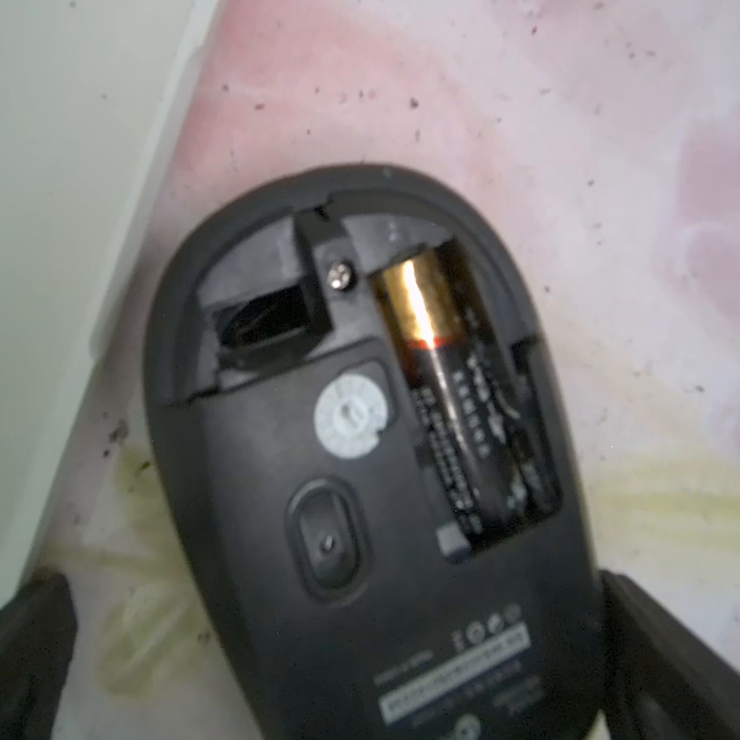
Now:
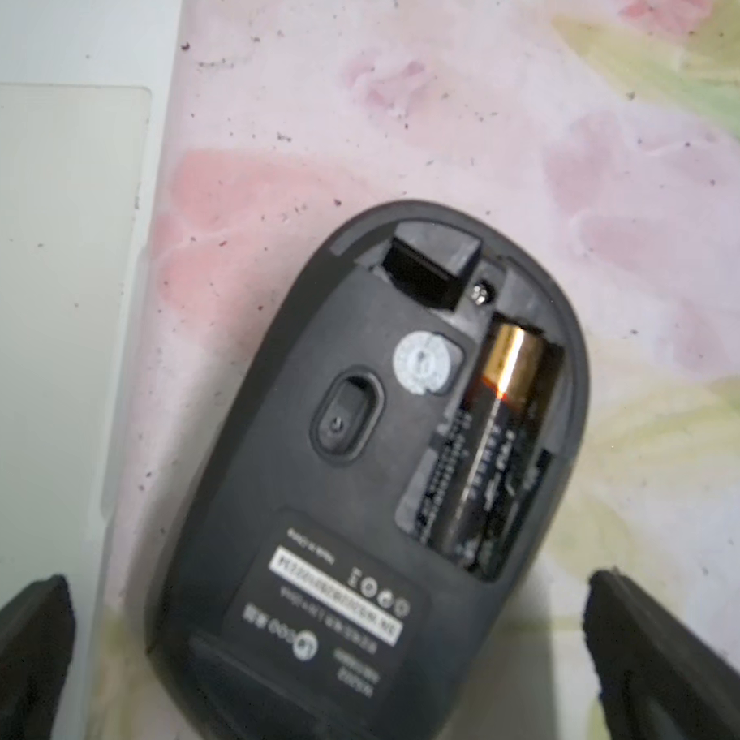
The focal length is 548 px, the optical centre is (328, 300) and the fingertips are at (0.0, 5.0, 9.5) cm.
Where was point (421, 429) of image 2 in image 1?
[401, 465]
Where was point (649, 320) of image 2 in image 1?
[724, 381]
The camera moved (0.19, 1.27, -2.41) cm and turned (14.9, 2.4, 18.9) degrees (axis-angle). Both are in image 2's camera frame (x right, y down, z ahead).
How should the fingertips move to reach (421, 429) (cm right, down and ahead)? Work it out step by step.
Same point in image 1: (401, 465)
Lens distortion: small
Corrected for the turn = (401, 465) rotated by (-14.9, -2.4, -18.9) degrees = (465, 599)
Shift in y = 599 - 429 = 170 px
Pixels from centre = 599 - 300 = 299 px
Depth = (focal length * move down - pixels from centre * move ahead) / shift = (548 * 1.27 - 299 * (-2.41)) / 170 = (695.96 - (-720.59)) / 170 = 1416.55 / 170 = 8.3 cm
Right of the camera ≈ 1.4 cm
Down from the camera ≈ 1.8 cm
From the fingertips = (right, down, depth) - fingertips = (1.4, 1.8, 8.3) - (0.0, 5.0, 9.5) = (1.4, -3.2, -1.2) cm
Between the fingers? no
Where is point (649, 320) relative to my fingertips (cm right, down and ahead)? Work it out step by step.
Same point in image 1: (724, 381)
Lens distortion: small
Corrected for the turn = (724, 381) rotated by (-14.9, -2.4, -18.9) degrees = (734, 392)
Shift in x = 734 - 649 = 85 px
Pixels from centre = 734 - 328 = 406 px
Depth = (focal length * move right - pixels from centre * move ahead) / shift = (548 * 0.19 - 406 * (-2.41)) / 85 = (104.12 - (-978.46)) / 85 = 1082.58 / 85 = 12.7 cm
Right of the camera = (x - centre x) * depth / focal length = (649 - 328) * 12.7 / 548 = 7.4 cm
Down from the camera = (y - centre y) * depth / focal length = (320 - 300) * 12.7 / 548 = 0.5 cm
From the fingertips = (right, down, depth) - fingertips = (7.4, 0.5, 12.7) - (0.0, 5.0, 9.5) = (7.4, -4.5, 3.2) cm
Between the fingers? no
